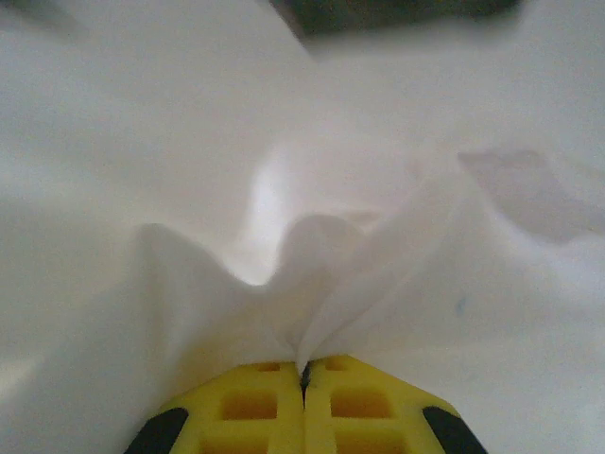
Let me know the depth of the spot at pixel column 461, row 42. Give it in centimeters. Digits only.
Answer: 35
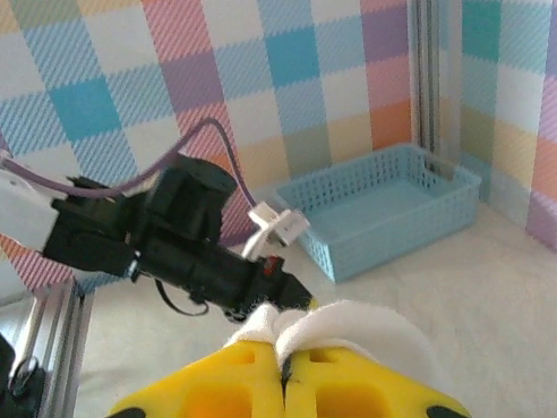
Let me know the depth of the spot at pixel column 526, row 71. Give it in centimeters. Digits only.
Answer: 60
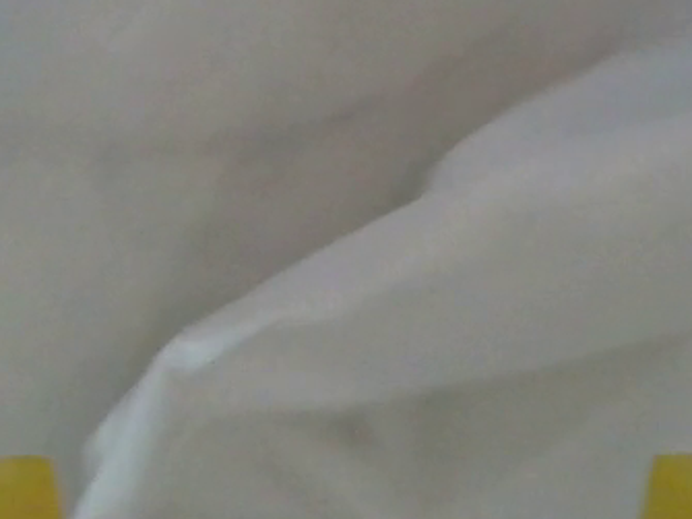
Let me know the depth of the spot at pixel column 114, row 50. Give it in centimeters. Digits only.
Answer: 21
